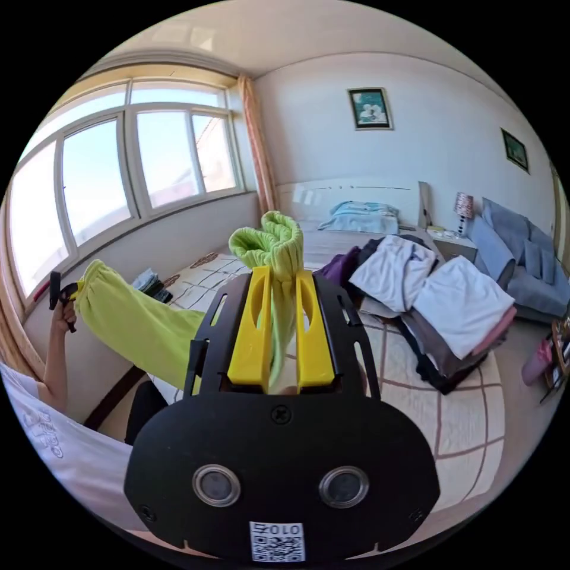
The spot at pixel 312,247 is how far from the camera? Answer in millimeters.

~1270 mm

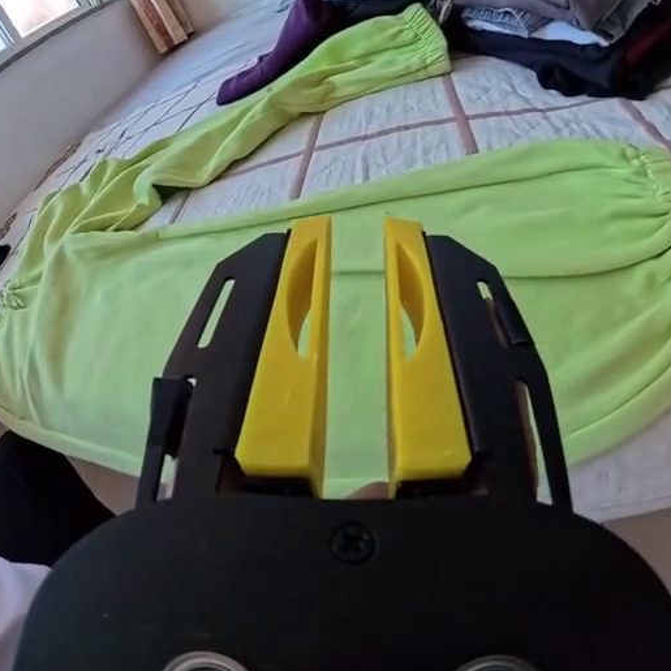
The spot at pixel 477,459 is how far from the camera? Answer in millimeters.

~65 mm

